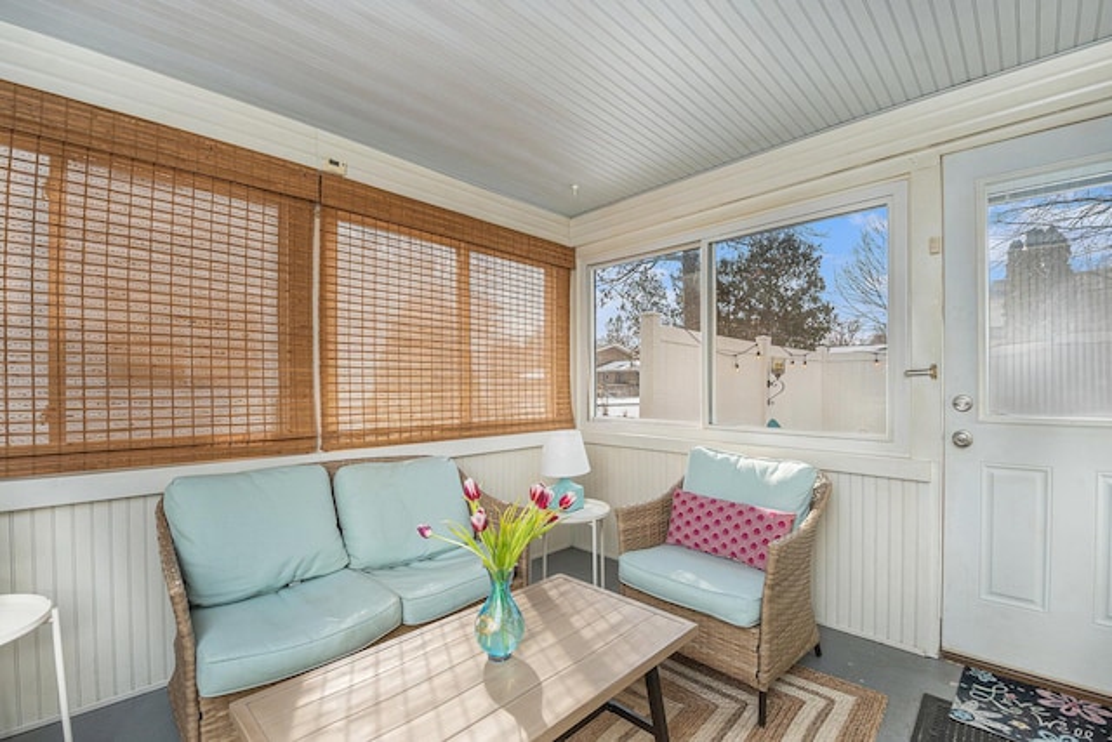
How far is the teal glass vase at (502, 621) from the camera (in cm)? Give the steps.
Endpoints: (499, 571), (499, 661)
Real size ≈ 26.9 cm
Apparent size = 661 - 571 = 90 px
Focal length ≈ 510 px
Depth = focal length * real size / apparent size = 510 * 26.9 / 90 = 152.4 cm
